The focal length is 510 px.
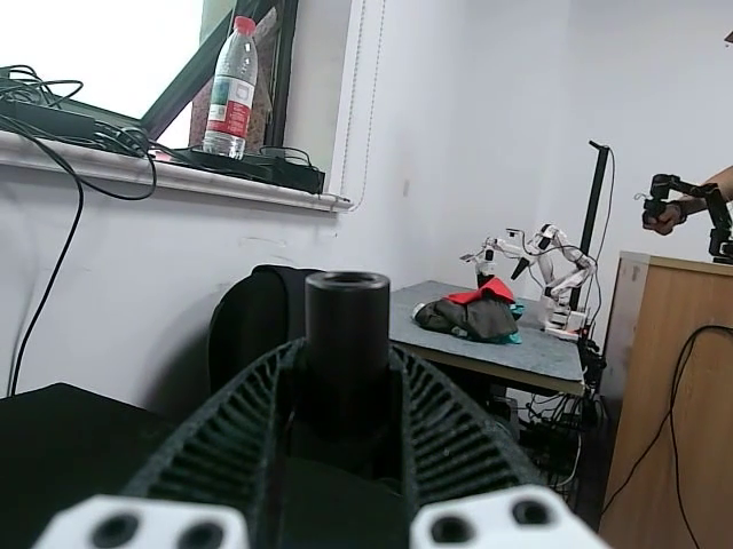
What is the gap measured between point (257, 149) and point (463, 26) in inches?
50.49

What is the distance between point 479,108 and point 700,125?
786mm

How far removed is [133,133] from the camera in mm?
623

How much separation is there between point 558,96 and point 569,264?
36.03 inches

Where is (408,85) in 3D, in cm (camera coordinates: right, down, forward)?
(8.9, -56.6, 154.1)

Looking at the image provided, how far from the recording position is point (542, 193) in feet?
6.533

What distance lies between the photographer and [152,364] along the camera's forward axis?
751mm

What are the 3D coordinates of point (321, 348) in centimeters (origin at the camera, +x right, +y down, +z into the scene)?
(-1.3, 1.7, 12.1)

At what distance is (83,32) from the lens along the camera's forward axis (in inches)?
35.11

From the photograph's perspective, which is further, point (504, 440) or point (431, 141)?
point (431, 141)

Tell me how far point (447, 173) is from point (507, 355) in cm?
115.8

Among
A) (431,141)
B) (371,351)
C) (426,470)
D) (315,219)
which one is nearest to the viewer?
(426,470)

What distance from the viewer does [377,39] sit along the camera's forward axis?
1290 millimetres

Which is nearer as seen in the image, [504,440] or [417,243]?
[504,440]

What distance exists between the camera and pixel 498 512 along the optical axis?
0.247 feet

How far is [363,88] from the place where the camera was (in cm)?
125.6

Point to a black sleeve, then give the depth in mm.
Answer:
(348, 331), 119 mm

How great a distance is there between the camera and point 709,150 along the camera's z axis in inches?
72.71
